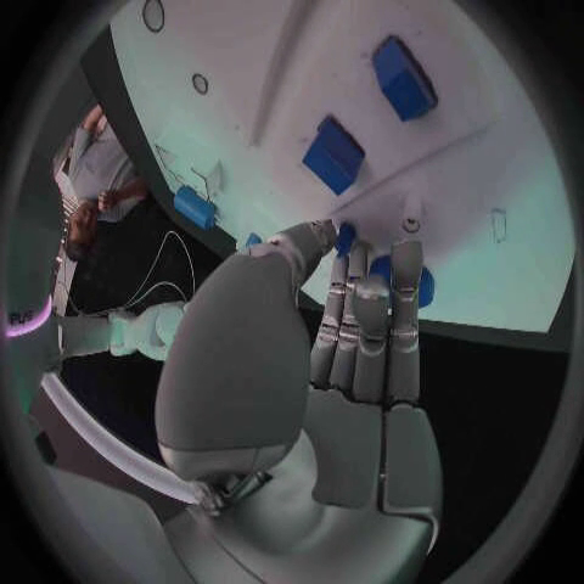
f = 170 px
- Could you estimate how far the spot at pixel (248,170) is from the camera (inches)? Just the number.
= 4.7
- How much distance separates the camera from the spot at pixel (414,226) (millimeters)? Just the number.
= 67
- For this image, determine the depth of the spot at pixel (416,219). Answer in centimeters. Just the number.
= 6.3
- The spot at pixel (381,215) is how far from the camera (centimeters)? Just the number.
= 9.4
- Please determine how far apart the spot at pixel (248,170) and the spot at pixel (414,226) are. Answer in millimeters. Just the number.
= 123
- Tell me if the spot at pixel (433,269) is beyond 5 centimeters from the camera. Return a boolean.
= true
